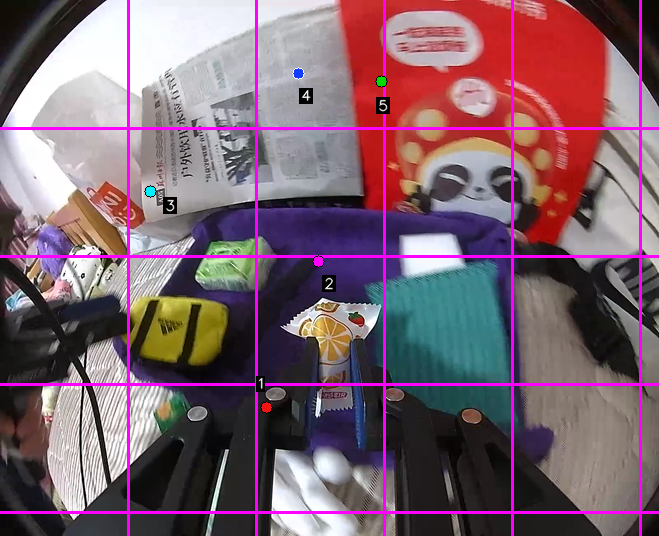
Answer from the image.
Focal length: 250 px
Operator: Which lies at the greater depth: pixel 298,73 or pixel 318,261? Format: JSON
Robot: {"value": "pixel 318,261"}
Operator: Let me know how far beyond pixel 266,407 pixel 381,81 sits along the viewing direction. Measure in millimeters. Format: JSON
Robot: {"value_mm": 88}
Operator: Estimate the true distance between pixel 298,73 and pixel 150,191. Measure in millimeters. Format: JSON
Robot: {"value_mm": 215}
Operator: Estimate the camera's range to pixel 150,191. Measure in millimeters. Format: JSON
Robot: {"value_mm": 232}
